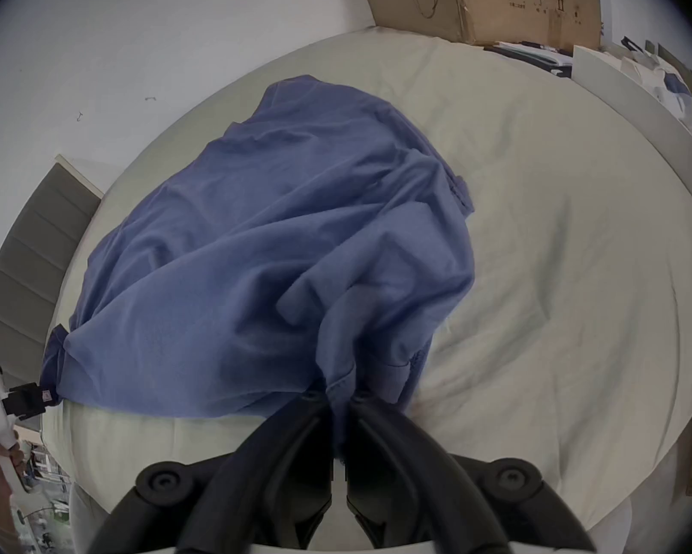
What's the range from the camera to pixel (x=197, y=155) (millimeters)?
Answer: Close to 318 millimeters.
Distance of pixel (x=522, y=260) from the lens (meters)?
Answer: The depth is 0.111 meters.
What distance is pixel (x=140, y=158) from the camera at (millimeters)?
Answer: The camera is 631 millimeters from pixel (x=140, y=158).
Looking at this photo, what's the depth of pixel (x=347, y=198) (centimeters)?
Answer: That's 16.5 centimeters.
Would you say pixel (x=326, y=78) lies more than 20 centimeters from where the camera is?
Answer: yes
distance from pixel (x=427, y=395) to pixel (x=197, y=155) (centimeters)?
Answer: My estimate is 43.5 centimeters.
